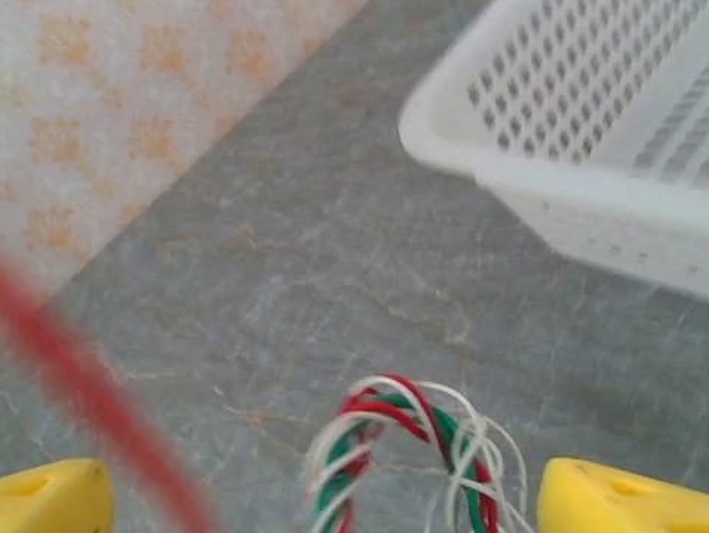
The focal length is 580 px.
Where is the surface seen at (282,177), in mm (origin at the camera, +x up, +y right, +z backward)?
(75, -61, -489)

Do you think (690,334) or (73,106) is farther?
(73,106)

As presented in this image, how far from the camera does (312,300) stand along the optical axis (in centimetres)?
37.2

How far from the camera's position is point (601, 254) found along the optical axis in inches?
10.45

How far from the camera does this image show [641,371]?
245 millimetres

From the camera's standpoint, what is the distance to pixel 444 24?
0.523 meters

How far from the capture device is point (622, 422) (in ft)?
0.775

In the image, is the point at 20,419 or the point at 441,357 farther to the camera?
the point at 20,419

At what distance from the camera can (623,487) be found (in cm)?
8.1

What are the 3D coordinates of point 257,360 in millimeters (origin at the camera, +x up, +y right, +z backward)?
(-59, -61, -361)

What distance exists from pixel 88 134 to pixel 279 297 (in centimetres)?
32.5

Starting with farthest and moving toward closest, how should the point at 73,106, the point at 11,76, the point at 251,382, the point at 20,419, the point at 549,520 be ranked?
the point at 73,106, the point at 11,76, the point at 20,419, the point at 251,382, the point at 549,520

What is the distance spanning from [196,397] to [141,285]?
0.532 ft

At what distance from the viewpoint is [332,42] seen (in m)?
0.620

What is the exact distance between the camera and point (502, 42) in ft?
0.897

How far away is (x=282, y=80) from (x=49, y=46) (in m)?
0.229

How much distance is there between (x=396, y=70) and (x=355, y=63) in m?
0.066
